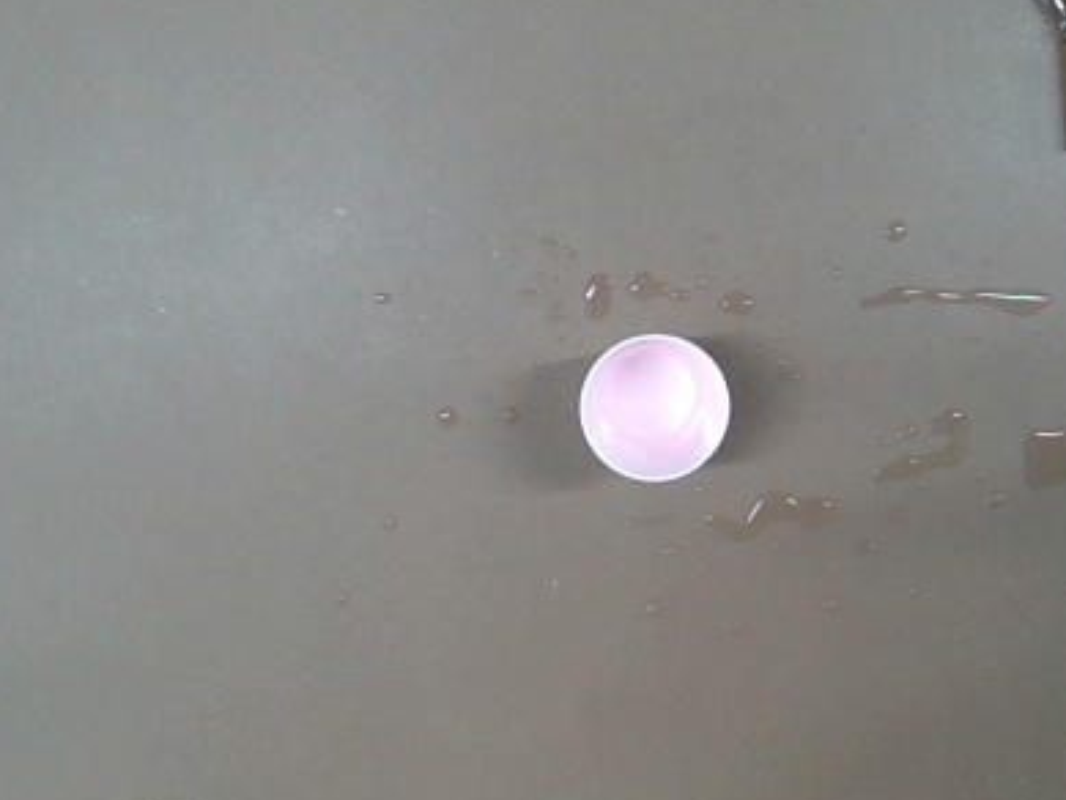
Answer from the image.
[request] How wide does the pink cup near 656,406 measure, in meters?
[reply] My estimate is 0.078 meters.
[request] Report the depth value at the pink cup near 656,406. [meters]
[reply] Somewhere near 0.564 meters.
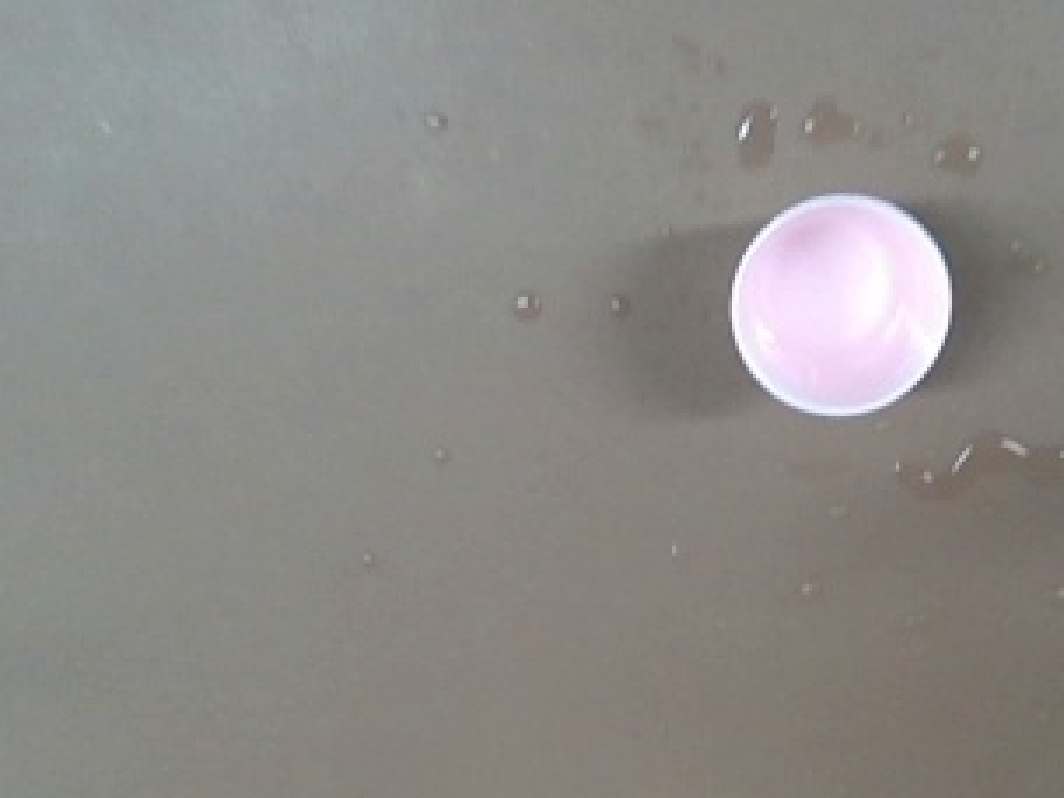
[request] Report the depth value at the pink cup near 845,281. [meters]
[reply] Somewhere near 0.487 meters.
